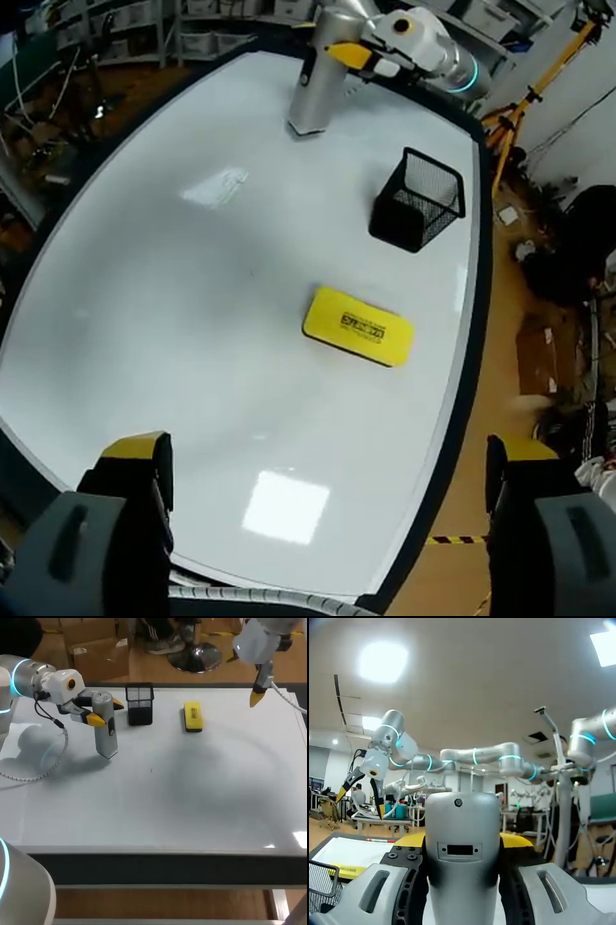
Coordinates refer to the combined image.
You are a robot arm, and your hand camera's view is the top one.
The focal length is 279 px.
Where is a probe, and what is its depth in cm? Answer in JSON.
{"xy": [316, 81], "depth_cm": 23.3}
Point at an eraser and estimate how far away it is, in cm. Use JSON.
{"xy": [358, 327], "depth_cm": 27.1}
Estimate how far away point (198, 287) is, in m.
0.269
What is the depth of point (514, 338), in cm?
136.1
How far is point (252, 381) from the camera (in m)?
0.259
